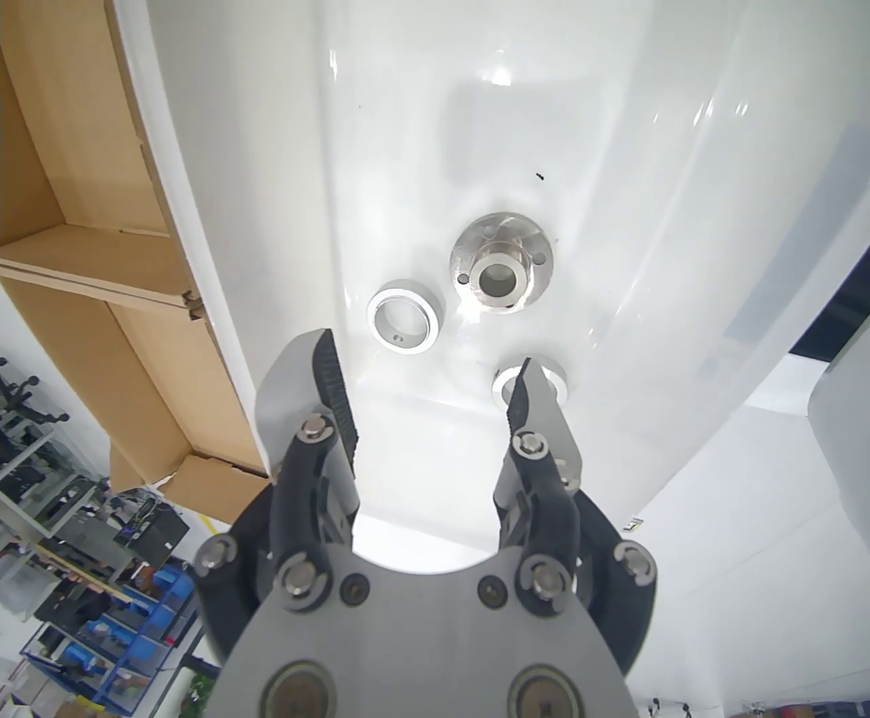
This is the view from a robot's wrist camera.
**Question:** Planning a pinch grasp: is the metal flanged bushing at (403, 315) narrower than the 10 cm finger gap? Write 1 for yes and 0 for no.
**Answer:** 1

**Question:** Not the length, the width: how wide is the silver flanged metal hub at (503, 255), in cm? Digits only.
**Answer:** 5

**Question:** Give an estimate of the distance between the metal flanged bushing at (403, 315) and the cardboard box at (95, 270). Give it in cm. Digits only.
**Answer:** 20

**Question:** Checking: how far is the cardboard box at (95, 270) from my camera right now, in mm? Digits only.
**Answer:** 193

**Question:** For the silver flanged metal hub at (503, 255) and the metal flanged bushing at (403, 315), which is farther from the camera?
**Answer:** metal flanged bushing

